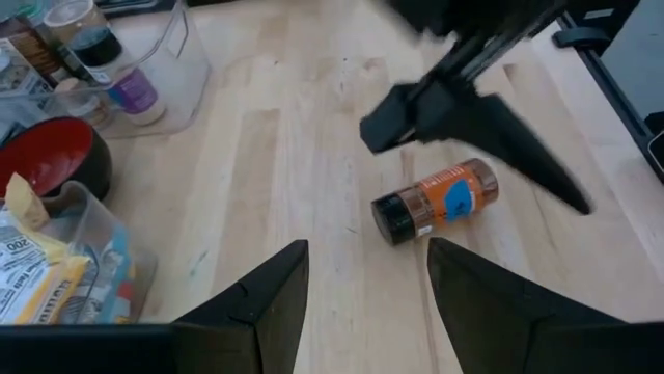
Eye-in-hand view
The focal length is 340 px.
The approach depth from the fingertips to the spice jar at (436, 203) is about 16 cm.
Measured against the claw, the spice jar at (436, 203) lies right.
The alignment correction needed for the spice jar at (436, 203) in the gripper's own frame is 7 cm to the right and 5 cm down.
